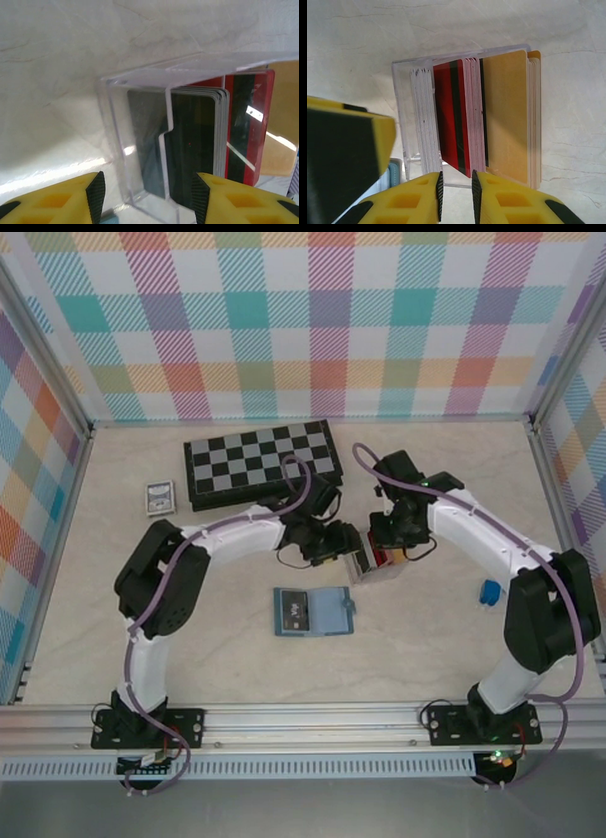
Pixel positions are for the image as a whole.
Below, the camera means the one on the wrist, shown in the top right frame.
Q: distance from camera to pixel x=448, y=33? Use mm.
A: I'd estimate 177mm.
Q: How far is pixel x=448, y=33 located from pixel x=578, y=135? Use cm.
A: Around 16.3cm.
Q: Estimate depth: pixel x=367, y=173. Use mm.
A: The depth is 99mm.
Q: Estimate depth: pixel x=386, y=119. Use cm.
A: Around 11.2cm.
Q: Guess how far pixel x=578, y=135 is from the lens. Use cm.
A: The depth is 18.0cm.
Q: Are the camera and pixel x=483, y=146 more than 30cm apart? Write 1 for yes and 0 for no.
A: 0
